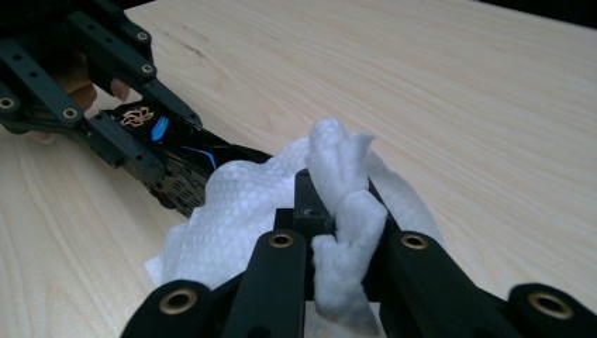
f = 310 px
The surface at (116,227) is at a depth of nineteen centimetres.
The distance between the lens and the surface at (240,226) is ten centimetres.
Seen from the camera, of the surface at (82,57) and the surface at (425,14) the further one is the surface at (425,14).
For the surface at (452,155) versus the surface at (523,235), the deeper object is the surface at (452,155).
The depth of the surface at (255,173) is eleven centimetres.
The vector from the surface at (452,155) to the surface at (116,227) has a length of twenty-three centimetres.
